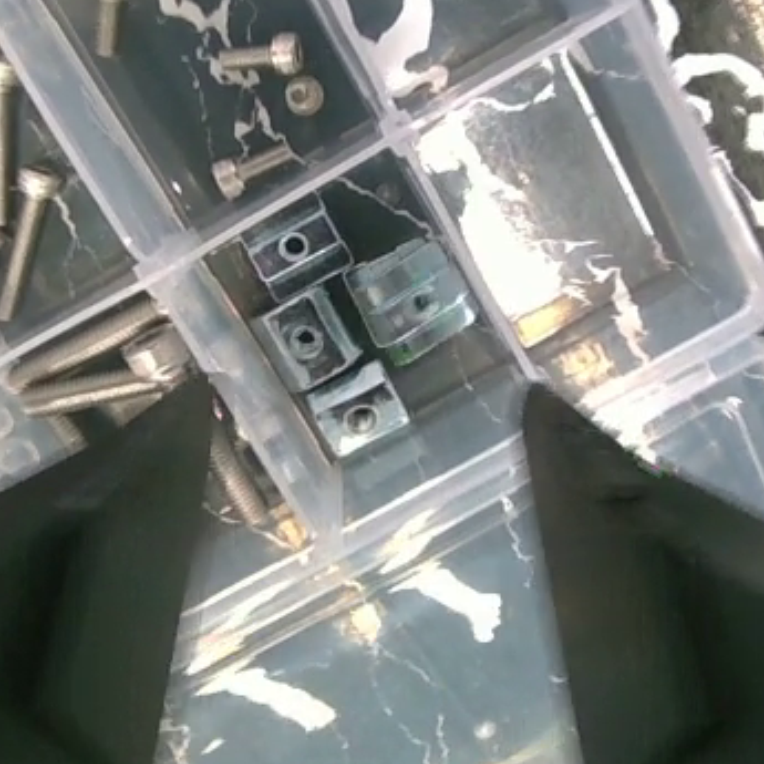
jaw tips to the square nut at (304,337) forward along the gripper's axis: 35 millimeters
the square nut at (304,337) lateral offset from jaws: Left by 15 millimeters
